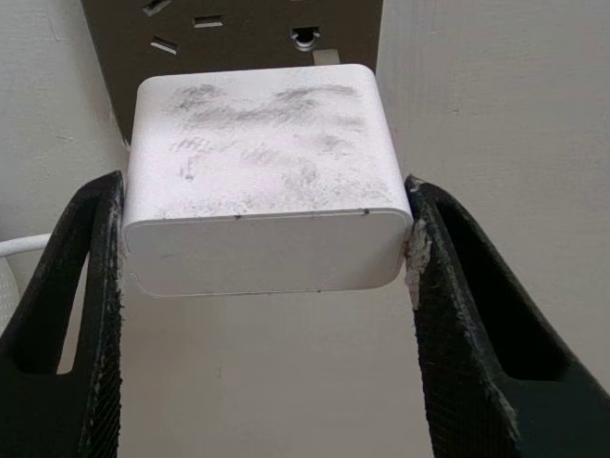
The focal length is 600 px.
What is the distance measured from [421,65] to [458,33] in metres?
0.014

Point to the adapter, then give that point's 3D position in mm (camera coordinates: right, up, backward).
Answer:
(265, 177), at (-8, 10, -119)

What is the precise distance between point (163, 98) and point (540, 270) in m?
0.218

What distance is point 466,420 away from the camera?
0.317 ft

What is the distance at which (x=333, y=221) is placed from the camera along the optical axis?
0.386 ft

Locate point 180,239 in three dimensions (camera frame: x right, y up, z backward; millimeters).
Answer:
(-25, -2, -117)

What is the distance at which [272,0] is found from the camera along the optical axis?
0.171 m

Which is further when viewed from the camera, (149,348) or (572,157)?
(149,348)

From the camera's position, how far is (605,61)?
8.23 inches

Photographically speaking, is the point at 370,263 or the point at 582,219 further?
the point at 582,219

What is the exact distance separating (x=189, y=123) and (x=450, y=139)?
0.418 feet

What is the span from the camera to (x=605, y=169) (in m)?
0.247

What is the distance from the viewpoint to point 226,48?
0.181 meters

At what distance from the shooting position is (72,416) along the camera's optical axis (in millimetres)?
79

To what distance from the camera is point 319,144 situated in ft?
0.412

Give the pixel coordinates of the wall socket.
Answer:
[230,10]

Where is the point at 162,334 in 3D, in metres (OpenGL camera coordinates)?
(-0.077, -0.056, -0.319)

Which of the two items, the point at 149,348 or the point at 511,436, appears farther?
the point at 149,348

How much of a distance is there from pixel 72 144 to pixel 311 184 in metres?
0.132
